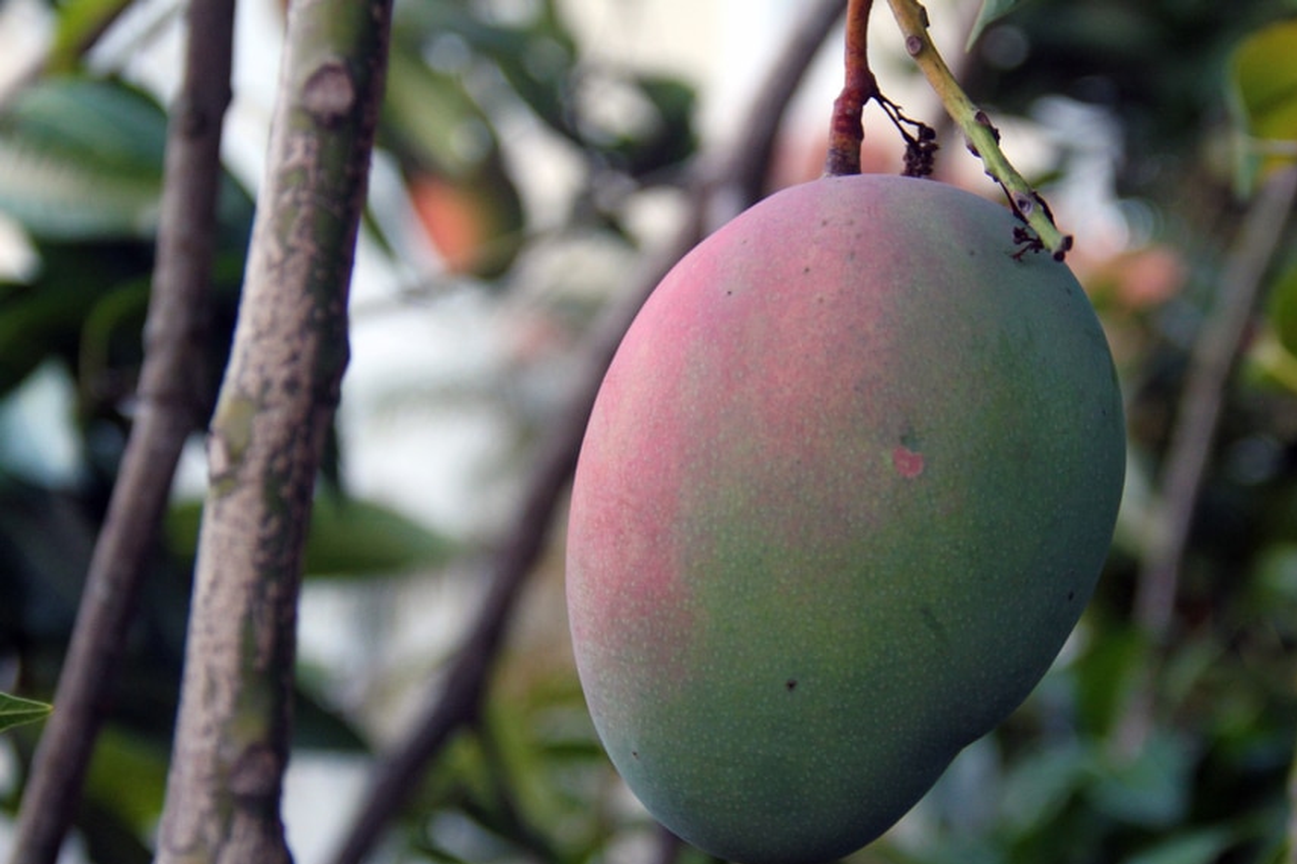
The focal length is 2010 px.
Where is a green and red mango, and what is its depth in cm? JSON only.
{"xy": [836, 510], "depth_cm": 32.5}
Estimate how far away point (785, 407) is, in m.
0.33
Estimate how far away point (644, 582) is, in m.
0.33
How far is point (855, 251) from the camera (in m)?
0.33
